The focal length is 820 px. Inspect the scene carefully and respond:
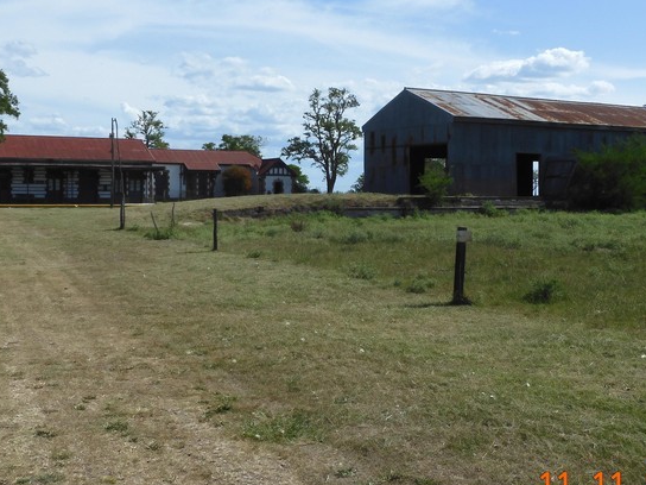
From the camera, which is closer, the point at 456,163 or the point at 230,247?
the point at 230,247

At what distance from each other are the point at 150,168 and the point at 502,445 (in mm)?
53221

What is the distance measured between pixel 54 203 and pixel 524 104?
30.5 meters

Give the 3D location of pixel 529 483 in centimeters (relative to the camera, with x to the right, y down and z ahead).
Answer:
(131, 153, 534)

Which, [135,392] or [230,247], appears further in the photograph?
[230,247]

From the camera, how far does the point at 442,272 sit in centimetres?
1637

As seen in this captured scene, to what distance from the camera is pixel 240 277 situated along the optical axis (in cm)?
1591

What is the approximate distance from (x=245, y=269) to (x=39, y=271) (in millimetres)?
4304

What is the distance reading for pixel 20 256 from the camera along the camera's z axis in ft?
65.9

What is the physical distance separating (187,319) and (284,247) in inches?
439

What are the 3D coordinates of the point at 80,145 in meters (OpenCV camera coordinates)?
(-17.48, -6.96, 58.37)

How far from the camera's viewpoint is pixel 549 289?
13025 mm

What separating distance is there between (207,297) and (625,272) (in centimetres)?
840

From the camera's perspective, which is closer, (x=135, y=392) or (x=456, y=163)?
(x=135, y=392)

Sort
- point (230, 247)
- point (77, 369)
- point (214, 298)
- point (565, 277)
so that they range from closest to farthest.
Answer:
point (77, 369)
point (214, 298)
point (565, 277)
point (230, 247)

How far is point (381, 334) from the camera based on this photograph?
1025 centimetres

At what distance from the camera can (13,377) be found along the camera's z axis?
8081mm

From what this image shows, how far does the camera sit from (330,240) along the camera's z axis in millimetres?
24759

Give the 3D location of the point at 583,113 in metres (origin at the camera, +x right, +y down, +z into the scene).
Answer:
(15.74, -7.80, 50.13)

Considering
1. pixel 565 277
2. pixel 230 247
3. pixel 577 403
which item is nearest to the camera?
pixel 577 403

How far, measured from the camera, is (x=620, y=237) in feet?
86.0

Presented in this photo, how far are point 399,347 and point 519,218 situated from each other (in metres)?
28.8

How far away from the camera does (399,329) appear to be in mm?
10597
